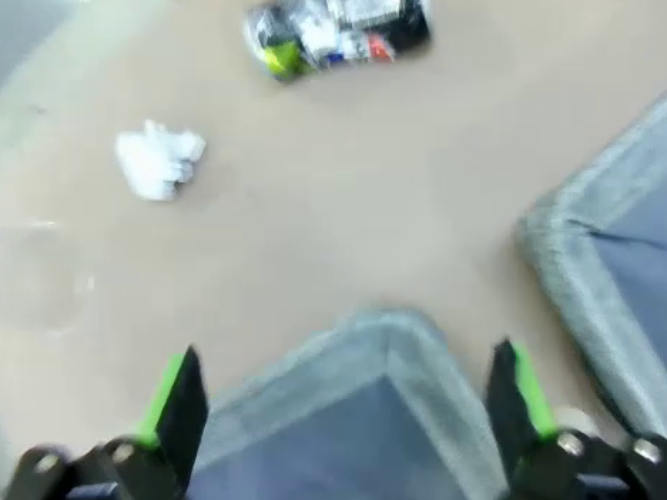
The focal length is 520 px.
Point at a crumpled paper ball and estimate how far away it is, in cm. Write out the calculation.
Pixel: (158, 158)
Edge pixels: (144, 198), (165, 127)
Apparent size = sqrt((165 - 144)**2 + (198 - 127)**2) = 74 px
Actual size ~ 5.1 cm
Depth = focal length * actual size / apparent size = 520 * 5.1 / 74 = 35.8 cm
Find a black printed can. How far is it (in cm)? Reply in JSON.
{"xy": [338, 22], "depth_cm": 30.0}
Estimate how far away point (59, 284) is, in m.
0.374
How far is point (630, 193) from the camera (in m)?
0.273
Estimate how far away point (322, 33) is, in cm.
30.6
